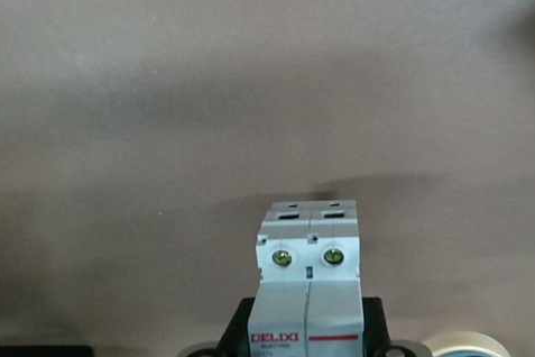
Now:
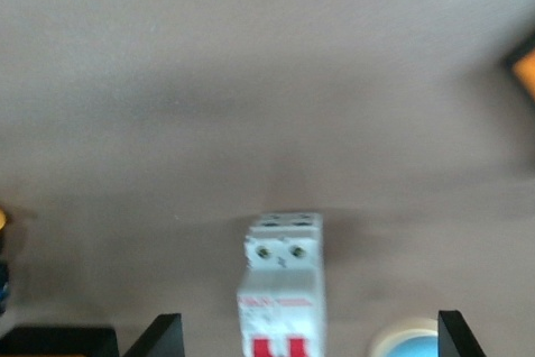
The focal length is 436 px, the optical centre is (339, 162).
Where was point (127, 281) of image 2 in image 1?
[105, 292]
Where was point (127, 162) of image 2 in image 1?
[99, 146]
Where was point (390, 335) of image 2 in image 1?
[426, 352]
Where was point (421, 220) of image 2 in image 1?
[463, 211]
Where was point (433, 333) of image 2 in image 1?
[479, 350]
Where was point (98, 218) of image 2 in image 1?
[67, 216]
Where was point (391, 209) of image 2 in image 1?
[427, 197]
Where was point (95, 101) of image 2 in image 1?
[58, 70]
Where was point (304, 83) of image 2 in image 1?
[317, 40]
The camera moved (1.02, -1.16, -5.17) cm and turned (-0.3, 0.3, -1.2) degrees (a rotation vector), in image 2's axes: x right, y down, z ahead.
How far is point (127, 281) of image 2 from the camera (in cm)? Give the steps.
In image 1: (105, 292)
Lens distortion: small
Without the rotation = (105, 292) rotated by (0.3, -0.3, 1.2) degrees = (100, 285)
Disparity in x = 100 - 127 = -27 px
Pixels from centre = 100 - 339 = -239 px
Depth = (focal length * move right - pixels from centre * move ahead) / disparity = (436 * 1.02 - (-239) * (-5.17)) / (-27) = (444.72 - 1235.63) / (-27) = -790.91 / (-27) = 29.3 cm
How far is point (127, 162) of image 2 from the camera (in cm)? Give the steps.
In image 1: (99, 146)
Lens distortion: small
Without the rotation = (99, 146) rotated by (0.3, -0.3, 1.2) degrees = (96, 139)
Disparity in x = 96 - 127 = -31 px
Pixels from centre = 96 - 339 = -243 px
Depth = (focal length * move right - pixels from centre * move ahead) / disparity = (436 * 1.02 - (-243) * (-5.17)) / (-31) = (444.72 - 1256.31) / (-31) = -811.59 / (-31) = 26.2 cm
